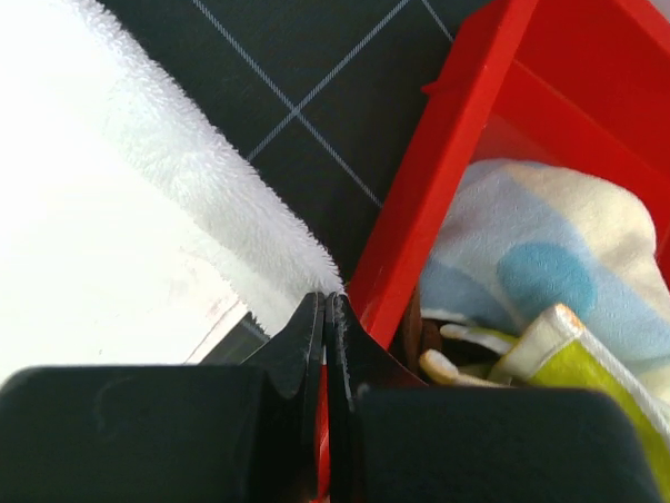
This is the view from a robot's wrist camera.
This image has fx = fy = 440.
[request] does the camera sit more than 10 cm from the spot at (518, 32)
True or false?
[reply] True
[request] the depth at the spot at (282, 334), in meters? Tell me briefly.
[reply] Measured from the camera, the spot at (282, 334) is 0.104 m away.
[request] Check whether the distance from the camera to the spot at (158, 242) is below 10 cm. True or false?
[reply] False
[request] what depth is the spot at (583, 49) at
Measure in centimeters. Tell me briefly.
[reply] The range from the camera to the spot at (583, 49) is 25.4 cm.
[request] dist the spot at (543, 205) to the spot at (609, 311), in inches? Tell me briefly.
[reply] distance from the spot at (543, 205) to the spot at (609, 311) is roughly 2.3 in
